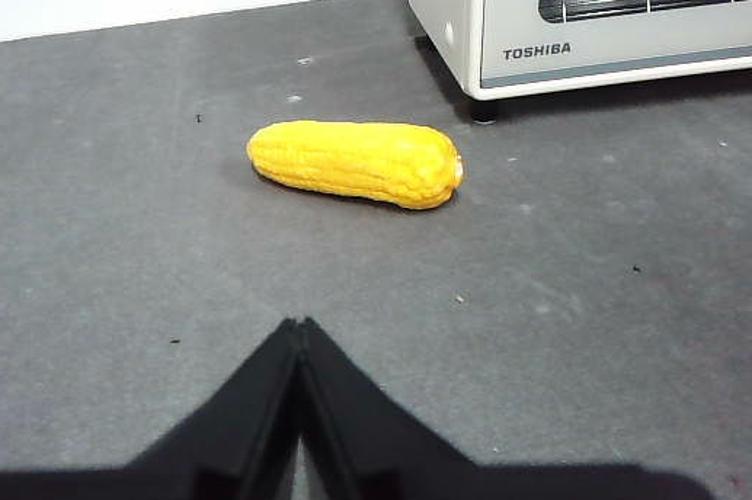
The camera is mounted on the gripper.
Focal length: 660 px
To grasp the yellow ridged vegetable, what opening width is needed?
4.3 cm wide.
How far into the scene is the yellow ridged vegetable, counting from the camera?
It's roughly 36.7 cm from the lens.
